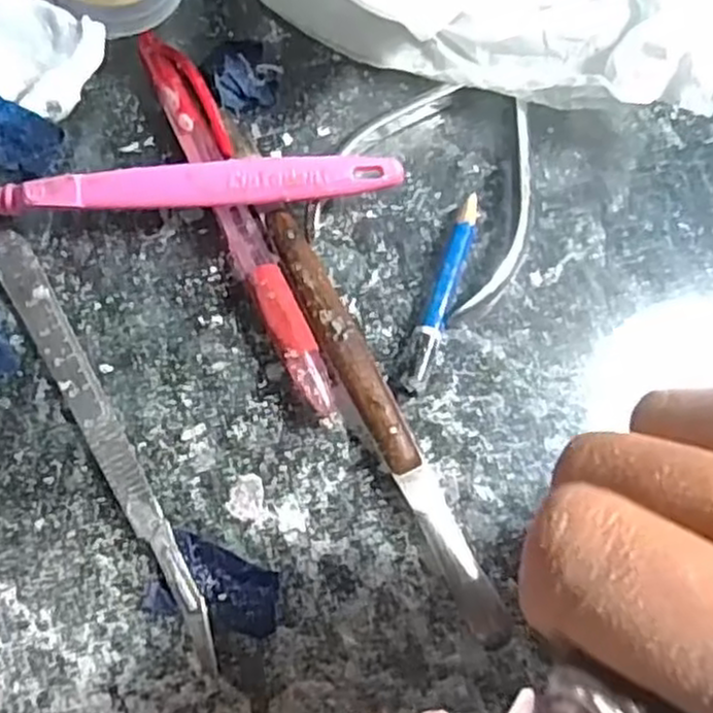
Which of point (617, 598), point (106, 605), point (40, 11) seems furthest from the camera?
point (40, 11)

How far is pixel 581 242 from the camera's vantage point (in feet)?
0.809

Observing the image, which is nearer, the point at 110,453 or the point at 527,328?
the point at 110,453

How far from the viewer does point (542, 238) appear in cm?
24.6

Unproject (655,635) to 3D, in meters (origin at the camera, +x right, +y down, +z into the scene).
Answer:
(0.036, 0.034, 0.101)

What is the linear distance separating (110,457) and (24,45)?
13.3 centimetres

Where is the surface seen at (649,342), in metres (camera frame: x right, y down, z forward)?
(0.087, -0.005, 0.239)

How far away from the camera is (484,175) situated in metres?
0.249

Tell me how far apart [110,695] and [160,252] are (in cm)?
12.1

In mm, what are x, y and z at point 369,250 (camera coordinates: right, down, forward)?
(4, -33, 240)

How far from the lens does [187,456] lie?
0.219 meters

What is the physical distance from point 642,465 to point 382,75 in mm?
177

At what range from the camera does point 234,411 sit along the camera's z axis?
8.81 inches

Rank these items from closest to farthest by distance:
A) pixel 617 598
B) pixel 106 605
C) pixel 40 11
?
pixel 617 598 → pixel 106 605 → pixel 40 11

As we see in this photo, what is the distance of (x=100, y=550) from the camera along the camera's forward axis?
0.211m

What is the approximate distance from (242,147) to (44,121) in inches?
2.38

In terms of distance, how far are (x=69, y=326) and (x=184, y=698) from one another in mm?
105

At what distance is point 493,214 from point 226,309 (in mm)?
88

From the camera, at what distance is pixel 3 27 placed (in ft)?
0.768

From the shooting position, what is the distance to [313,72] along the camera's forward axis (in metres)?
0.255

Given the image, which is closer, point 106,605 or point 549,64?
point 106,605

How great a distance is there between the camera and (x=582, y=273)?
0.801ft

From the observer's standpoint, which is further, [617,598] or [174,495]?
[174,495]
